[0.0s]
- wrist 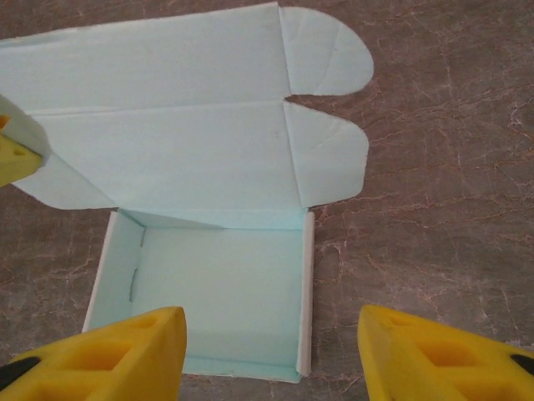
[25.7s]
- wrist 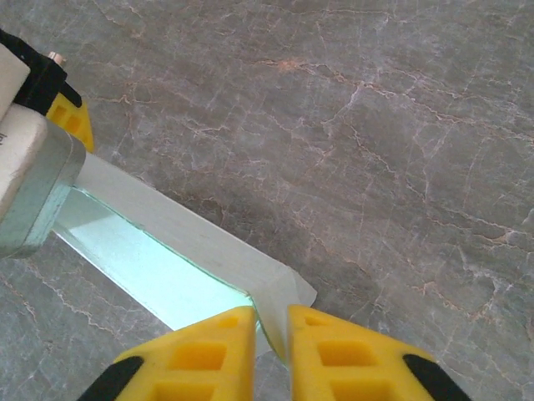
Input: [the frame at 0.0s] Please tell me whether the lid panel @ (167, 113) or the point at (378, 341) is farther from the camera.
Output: Probably the lid panel @ (167, 113).
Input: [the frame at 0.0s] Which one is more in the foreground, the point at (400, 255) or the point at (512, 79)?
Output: The point at (400, 255), I think.
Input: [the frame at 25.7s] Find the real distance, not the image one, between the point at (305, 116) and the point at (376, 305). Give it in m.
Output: That's roughly 0.14 meters.
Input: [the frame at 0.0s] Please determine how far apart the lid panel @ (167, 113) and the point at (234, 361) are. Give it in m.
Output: Straight line: 0.18 meters.
